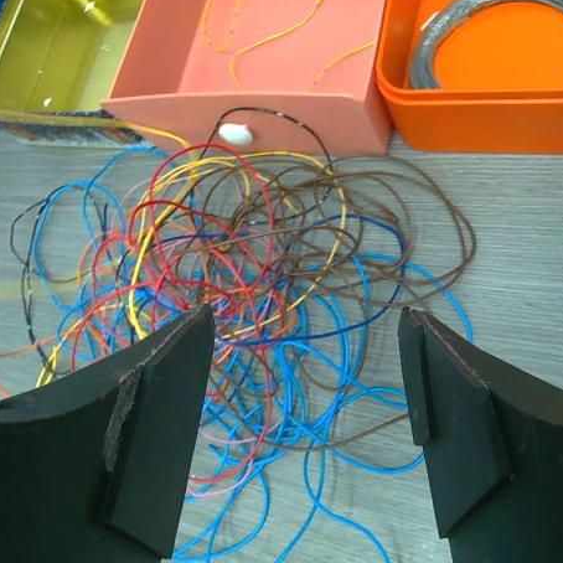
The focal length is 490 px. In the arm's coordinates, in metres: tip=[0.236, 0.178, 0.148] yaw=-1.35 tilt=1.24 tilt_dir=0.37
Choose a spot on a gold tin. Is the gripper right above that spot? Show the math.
Gold tin: pixel (53, 55)
Going straight down, the gripper lands at: (405, 371)
Error right in the picture ≈ -0.311 m
Error up in the picture ≈ 0.303 m
Picture right, in the arm's axes = (cos(yaw), sin(yaw)) = (cos(-1.35), sin(-1.35)) = (0.219, -0.976)
Picture up, in the arm's axes = (-sin(yaw), cos(yaw)) = (0.976, 0.219)
Move = error right · picture right + error up · picture up = -0.311 · (0.219, -0.976) + 0.303 · (0.976, 0.219) = (0.228, 0.370) m
New position = tip + move = (0.236, 0.178) + (0.228, 0.370) = (0.464, 0.548) m
Distance to move = √(0.228² + 0.370²) = 0.435 m
Lined up (within 0.02 m)? 0.435 ≥ 0.02, so no
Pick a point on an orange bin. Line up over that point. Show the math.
Orange bin: pixel (507, 66)
Going straight down, the gripper lands at: (405, 371)
Error right in the picture ≈ 0.074 m
Error up in the picture ≈ 0.176 m
Picture right, in the arm's axes = (cos(yaw), sin(yaw)) = (cos(-1.35), sin(-1.35)) = (0.219, -0.976)
Picture up, in the arm's axes = (-sin(yaw), cos(yaw)) = (0.976, 0.219)
Move = error right · picture right + error up · picture up = 0.074 · (0.219, -0.976) + 0.176 · (0.976, 0.219) = (0.188, -0.034) m
New position = tip + move = (0.236, 0.178) + (0.188, -0.034) = (0.424, 0.144) m
Distance to move = √(0.188² + (-0.034)²) = 0.191 m
Lined up before the move (within 0.02 m)? 0.191 ≥ 0.02, so no
